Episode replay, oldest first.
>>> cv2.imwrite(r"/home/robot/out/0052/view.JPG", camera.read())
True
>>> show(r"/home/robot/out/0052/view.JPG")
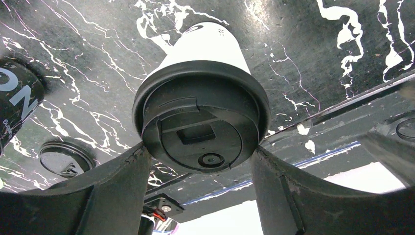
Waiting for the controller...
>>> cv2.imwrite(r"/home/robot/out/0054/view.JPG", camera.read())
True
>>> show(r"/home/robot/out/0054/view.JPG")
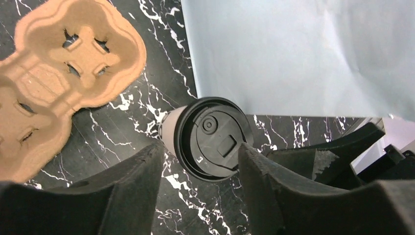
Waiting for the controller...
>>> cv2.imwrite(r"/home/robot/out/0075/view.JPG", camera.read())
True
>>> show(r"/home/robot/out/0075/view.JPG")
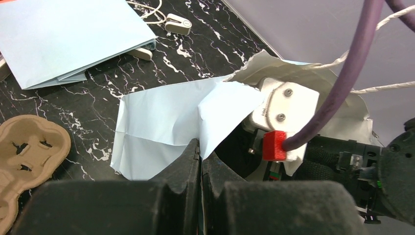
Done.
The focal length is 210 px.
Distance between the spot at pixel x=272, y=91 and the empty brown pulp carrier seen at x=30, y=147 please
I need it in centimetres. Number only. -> 40.6
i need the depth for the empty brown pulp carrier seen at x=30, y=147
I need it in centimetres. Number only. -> 35.5
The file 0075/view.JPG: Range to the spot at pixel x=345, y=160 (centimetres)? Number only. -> 17.3
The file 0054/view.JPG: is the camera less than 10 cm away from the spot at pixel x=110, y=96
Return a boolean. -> False
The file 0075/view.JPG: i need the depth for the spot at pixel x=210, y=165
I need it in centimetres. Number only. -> 9.6
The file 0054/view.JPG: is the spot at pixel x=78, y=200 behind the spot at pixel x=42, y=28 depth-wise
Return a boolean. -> False
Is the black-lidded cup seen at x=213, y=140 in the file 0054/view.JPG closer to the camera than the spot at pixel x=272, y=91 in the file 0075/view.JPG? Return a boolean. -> False
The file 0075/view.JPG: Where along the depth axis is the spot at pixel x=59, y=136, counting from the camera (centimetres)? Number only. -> 34.6
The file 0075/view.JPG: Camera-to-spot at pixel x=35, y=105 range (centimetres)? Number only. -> 38.9
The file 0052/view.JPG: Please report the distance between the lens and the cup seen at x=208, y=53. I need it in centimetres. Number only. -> 12.2
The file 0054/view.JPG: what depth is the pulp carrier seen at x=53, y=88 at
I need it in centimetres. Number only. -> 20.3
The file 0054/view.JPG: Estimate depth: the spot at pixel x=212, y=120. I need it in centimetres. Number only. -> 20.4
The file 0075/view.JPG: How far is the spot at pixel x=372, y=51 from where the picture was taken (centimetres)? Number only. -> 49.7
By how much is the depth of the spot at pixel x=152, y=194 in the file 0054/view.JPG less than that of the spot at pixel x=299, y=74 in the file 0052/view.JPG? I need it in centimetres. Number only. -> 11.5
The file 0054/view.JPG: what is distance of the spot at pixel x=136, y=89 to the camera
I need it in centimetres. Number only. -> 28.8
